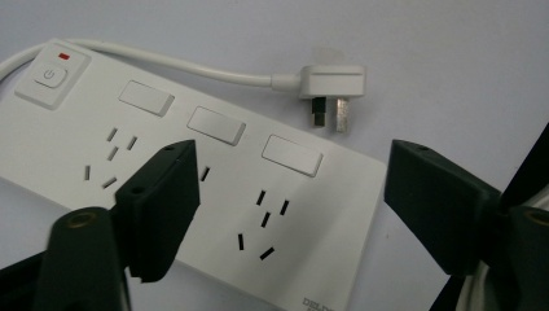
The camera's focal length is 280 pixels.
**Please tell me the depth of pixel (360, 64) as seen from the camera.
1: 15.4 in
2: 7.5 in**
2: 7.5 in

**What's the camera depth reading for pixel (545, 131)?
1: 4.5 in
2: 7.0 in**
2: 7.0 in

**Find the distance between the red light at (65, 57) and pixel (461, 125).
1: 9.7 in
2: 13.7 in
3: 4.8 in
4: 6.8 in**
1: 9.7 in

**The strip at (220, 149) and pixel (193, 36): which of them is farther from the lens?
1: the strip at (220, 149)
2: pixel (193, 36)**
2: pixel (193, 36)

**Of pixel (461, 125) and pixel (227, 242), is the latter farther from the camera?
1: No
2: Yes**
1: No

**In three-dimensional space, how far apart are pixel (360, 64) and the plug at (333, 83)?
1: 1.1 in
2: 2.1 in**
2: 2.1 in

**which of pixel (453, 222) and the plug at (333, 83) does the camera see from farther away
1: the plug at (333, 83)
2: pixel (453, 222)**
1: the plug at (333, 83)

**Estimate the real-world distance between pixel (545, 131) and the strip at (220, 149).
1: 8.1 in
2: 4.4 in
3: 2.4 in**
1: 8.1 in

